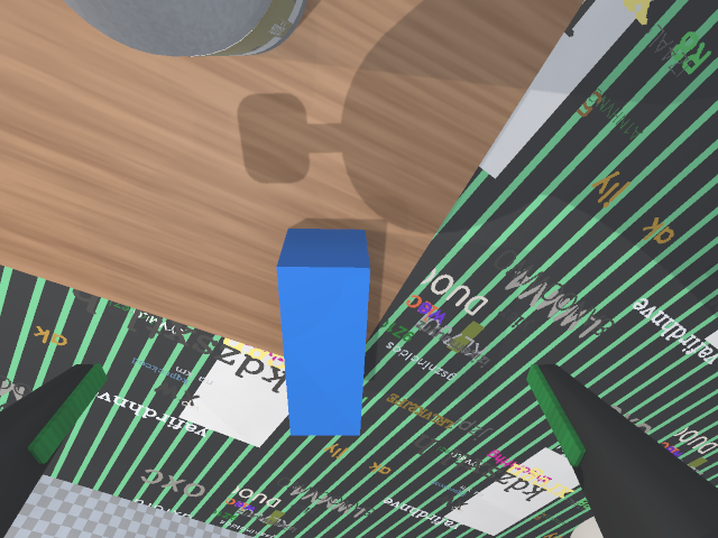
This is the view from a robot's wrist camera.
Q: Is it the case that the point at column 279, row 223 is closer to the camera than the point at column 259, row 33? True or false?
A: False.
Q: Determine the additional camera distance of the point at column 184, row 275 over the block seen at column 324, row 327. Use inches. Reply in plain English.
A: That's about 1.2 inches.
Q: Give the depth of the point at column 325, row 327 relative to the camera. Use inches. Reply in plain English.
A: Estimated at 7.1 inches.
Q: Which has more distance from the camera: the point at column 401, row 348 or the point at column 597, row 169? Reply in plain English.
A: The more distant is the point at column 401, row 348.
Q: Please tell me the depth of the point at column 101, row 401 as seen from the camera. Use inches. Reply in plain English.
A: Estimated at 10.2 inches.
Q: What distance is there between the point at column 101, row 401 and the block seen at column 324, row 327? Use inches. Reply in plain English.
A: Around 7.7 inches, point to point.
